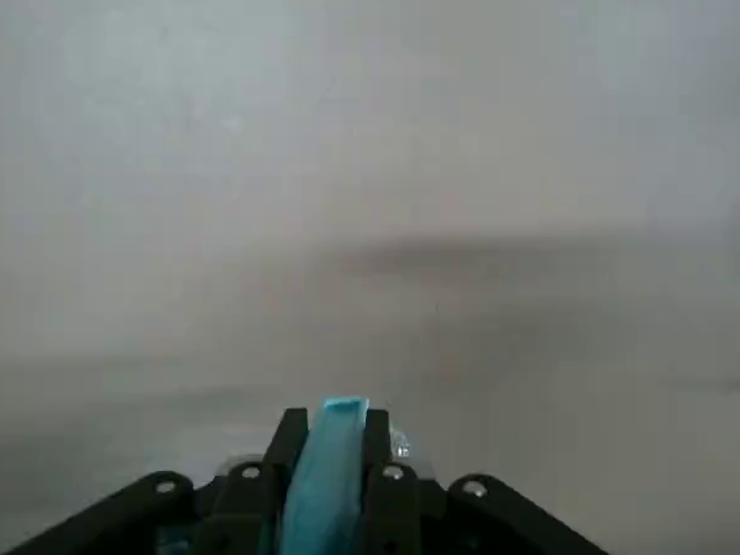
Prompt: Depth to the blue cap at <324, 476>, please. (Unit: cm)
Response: 11.8 cm

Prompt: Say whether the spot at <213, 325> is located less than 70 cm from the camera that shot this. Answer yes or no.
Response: yes

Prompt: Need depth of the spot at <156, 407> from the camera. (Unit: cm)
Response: 35.6 cm

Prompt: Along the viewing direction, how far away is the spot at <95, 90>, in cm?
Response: 29.7 cm

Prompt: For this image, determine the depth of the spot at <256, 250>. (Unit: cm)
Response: 33.0 cm

